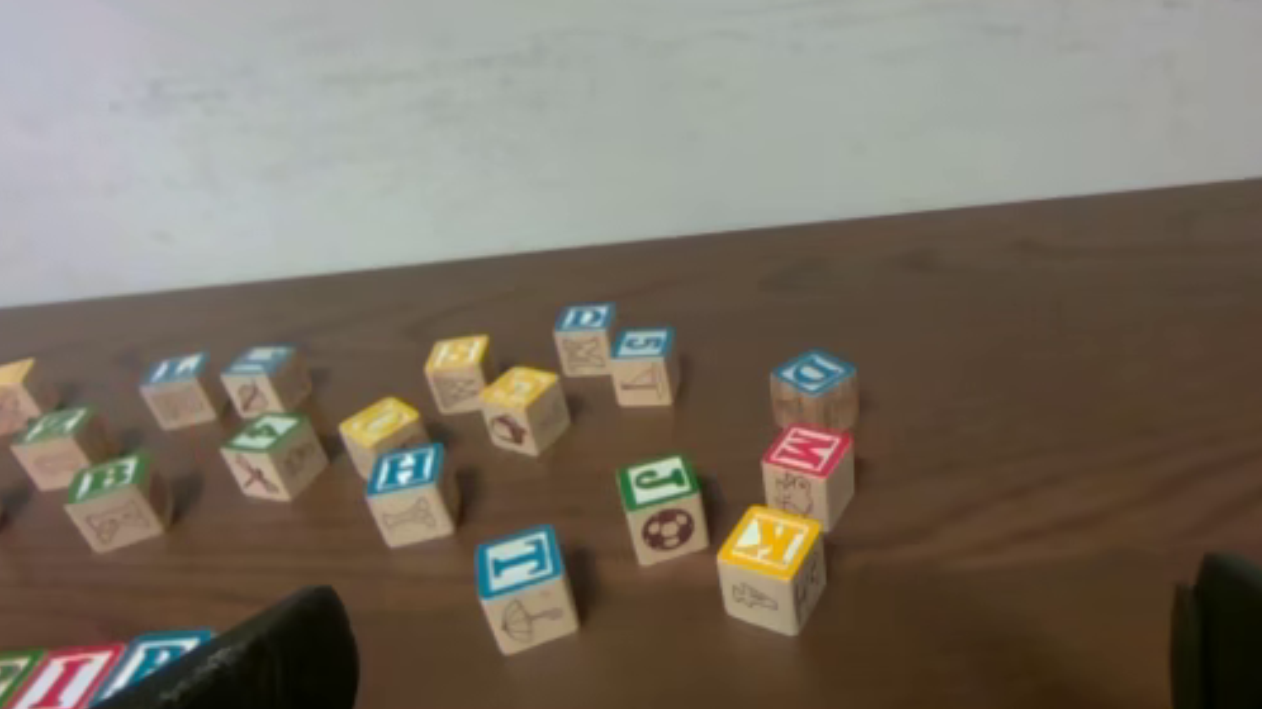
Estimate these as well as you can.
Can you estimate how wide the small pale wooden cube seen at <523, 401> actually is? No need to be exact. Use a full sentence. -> Width-wise, the small pale wooden cube seen at <523, 401> comes in at 4 cm.
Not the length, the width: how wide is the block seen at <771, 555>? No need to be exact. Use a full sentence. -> The block seen at <771, 555> measures 4 cm across.
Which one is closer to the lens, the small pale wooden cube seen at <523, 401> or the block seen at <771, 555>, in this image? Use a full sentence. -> Between the small pale wooden cube seen at <523, 401> and the block seen at <771, 555>, the one closer to the camera is the block.
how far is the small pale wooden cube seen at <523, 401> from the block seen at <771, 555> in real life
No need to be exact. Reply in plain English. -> Straight-line distance, the block seen at <771, 555> to the small pale wooden cube seen at <523, 401>: 16 cm.
